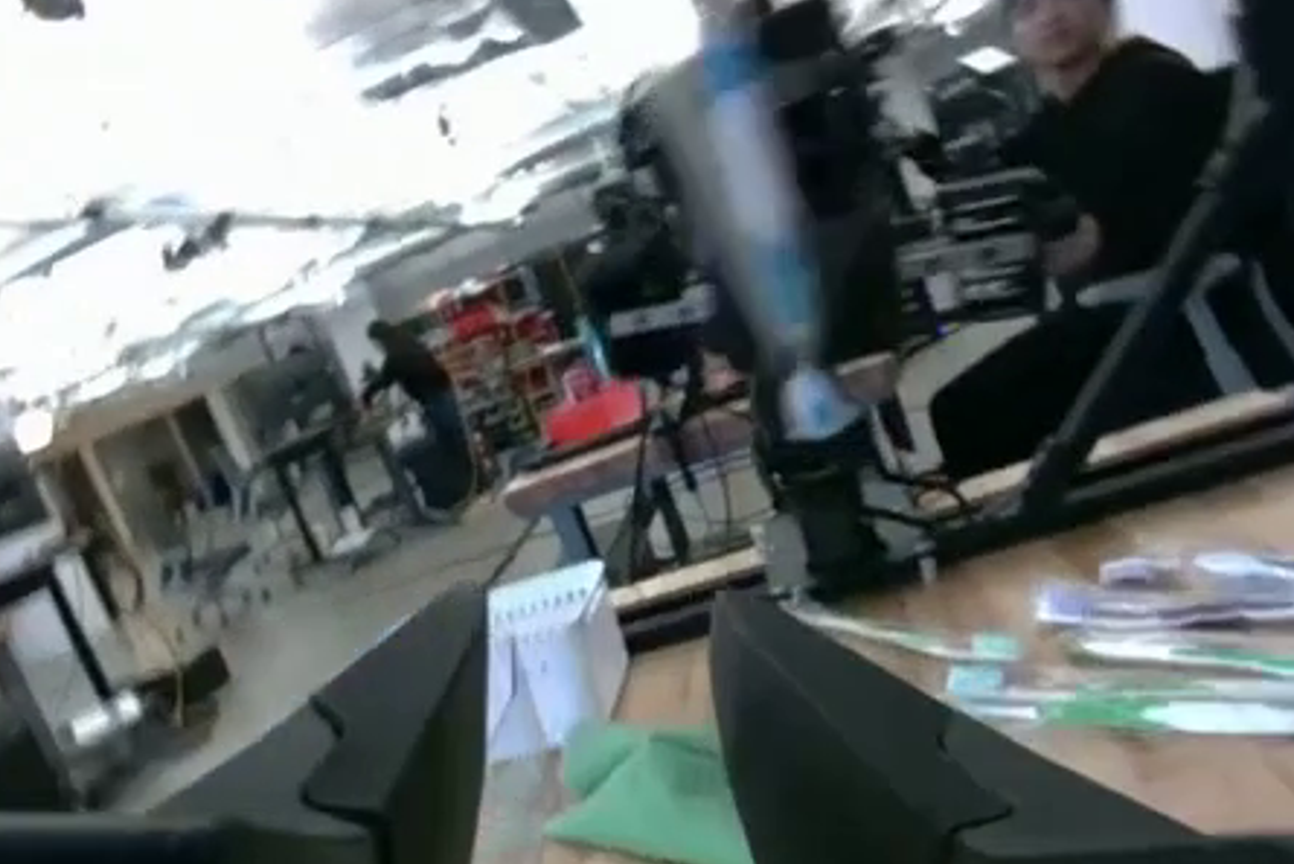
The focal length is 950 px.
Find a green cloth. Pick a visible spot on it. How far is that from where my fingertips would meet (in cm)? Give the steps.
Where the fingertips would meet: pixel (610, 647), depth ≈ 11.0 cm
Green cloth: pixel (644, 775), depth ≈ 52.9 cm
Ahead = object depth - fingertip depth = 52.9 - 11.0 = 41.9 cm
Right of the fingertips ≈ 5.8 cm
Down from the fingertips ≈ 14.5 cm
Total distance = √(ahead² + right² + down²) = √(41.9² + 5.8² + 14.5²) = 44.7 cm
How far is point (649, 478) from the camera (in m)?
1.84
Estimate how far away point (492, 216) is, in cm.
551.1
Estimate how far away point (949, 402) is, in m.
1.96
